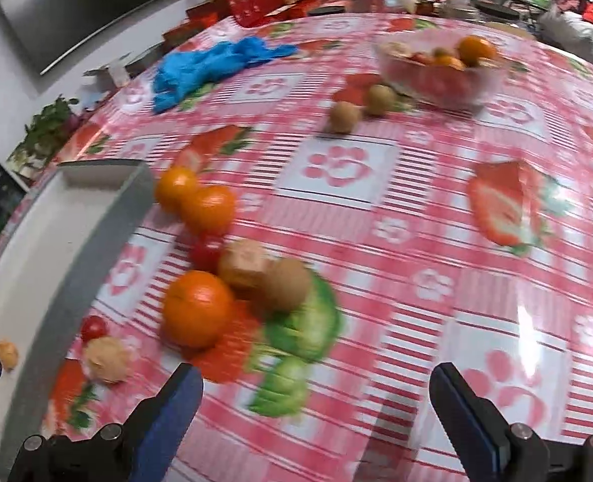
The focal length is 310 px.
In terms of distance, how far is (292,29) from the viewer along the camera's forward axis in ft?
1.523

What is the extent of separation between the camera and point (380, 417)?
115mm

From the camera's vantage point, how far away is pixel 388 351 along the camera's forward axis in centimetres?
13.2

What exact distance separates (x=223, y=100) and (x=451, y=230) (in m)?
0.288

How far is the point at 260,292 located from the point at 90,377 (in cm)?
13.8

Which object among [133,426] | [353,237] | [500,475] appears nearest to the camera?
[500,475]

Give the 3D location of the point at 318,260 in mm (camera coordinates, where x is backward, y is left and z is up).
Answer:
(-170, -12, -10)

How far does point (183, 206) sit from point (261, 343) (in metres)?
0.098

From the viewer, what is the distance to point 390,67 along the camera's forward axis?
22.8cm

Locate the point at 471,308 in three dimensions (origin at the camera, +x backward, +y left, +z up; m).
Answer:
(-0.132, -0.085, -0.031)

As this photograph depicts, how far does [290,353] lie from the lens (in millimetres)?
143

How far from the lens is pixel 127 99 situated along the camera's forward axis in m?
0.395

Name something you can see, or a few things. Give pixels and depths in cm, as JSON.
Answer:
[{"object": "tablecloth", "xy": [424, 252], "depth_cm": 15.7}]

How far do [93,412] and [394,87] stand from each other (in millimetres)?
348

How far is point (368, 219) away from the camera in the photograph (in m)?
0.178

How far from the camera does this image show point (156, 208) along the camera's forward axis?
0.238 meters

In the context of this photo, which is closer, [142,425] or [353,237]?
[142,425]

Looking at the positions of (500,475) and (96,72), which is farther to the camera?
(96,72)
